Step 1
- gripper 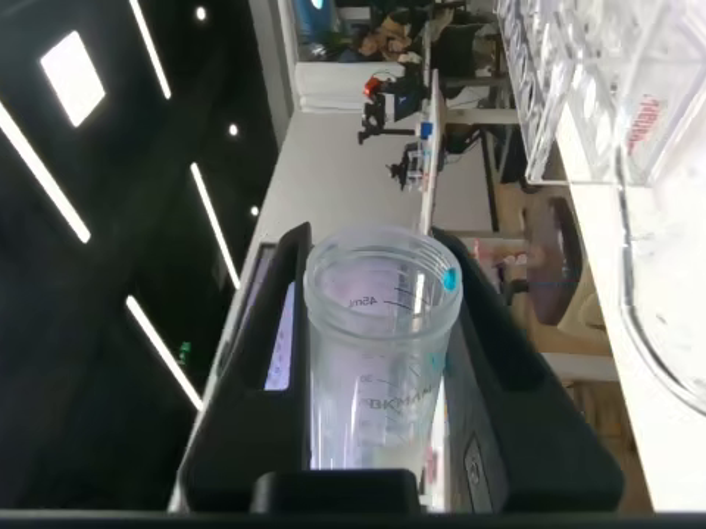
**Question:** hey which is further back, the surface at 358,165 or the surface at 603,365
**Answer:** the surface at 358,165

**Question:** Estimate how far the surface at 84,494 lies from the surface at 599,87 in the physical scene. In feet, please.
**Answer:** ~17.2 ft

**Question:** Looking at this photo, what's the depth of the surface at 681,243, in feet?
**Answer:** ~0.8 ft

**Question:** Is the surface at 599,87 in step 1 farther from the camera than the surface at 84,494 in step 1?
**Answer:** nope

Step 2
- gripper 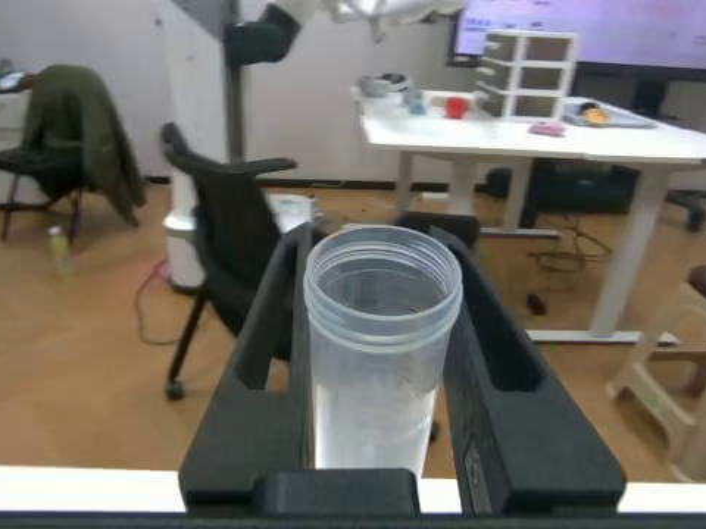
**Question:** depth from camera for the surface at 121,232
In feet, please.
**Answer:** ~7.6 ft

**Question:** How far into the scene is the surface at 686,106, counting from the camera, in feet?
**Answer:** ~9.8 ft

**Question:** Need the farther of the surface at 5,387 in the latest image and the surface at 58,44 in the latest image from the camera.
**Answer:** the surface at 58,44 in the latest image

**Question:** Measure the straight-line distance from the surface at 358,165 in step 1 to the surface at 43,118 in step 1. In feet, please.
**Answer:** ~8.7 ft

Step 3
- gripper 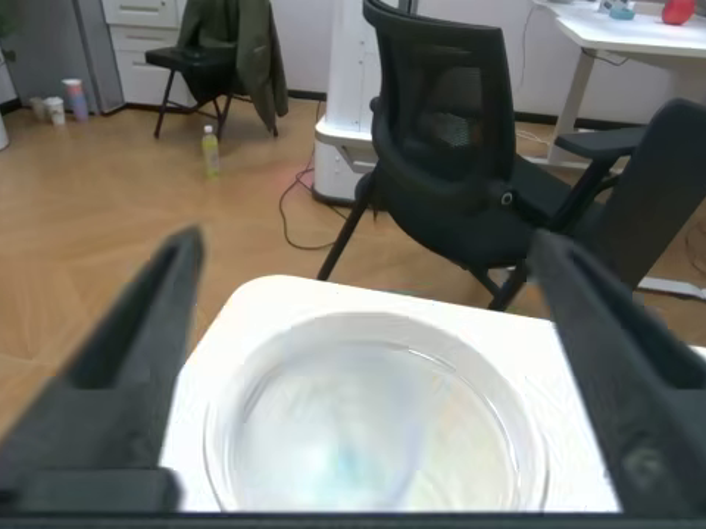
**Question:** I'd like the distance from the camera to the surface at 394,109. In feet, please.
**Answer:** ~3.4 ft

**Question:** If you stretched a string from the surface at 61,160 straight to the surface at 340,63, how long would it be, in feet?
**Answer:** ~4.5 ft

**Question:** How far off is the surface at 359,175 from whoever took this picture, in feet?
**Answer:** ~5.8 ft

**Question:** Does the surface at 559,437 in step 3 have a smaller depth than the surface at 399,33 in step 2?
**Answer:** yep

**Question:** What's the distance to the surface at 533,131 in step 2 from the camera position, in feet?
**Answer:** ~5.0 ft

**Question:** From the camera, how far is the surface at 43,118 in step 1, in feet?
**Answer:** ~11.7 ft

